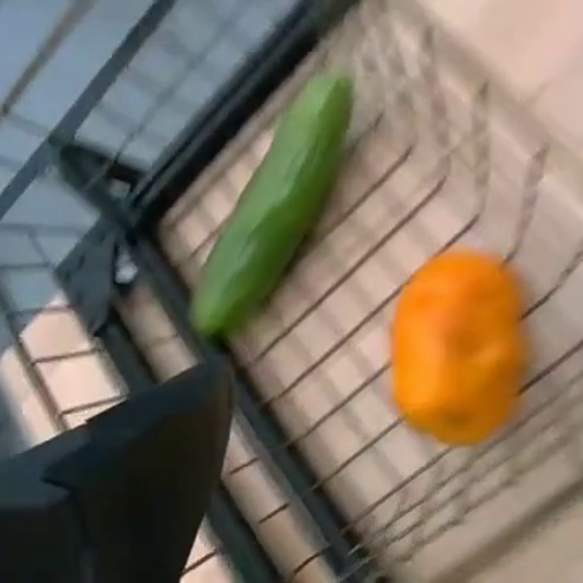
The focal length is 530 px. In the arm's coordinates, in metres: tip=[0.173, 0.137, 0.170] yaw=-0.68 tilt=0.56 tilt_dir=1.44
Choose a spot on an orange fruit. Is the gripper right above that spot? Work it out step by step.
Orange fruit: at (459, 331)
Going straight down, the gripper lands at: (479, 373)
Offset right in the image ≈ -0.008 m
Offset up in the image ≈ 0.019 m
Image right, in the arm's axes = (cos(yaw), sin(yaw)) = (cos(-0.68), sin(-0.68)) = (0.778, -0.629)
Image up, in the arm's axes = (-sin(yaw), cos(yaw)) = (0.629, 0.778)
Move = offset right · image right + offset up · image up = -0.008 · (0.778, -0.629) + 0.019 · (0.629, 0.778) = (0.006, 0.020) m
New position = tip + move = (0.173, 0.137) + (0.006, 0.020) = (0.179, 0.157) m
Distance to move = √(0.006² + 0.020²) = 0.021 m
Lined up (within 0.02 m)? 0.021 ≥ 0.02, so no
